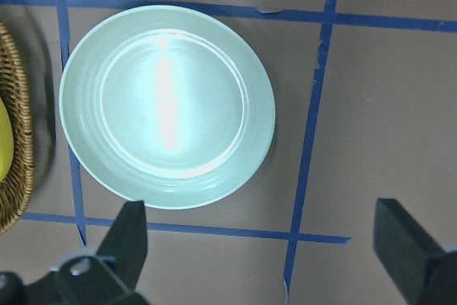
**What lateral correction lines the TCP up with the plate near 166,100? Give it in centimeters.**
left 7.9

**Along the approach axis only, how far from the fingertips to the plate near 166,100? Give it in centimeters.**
20.9

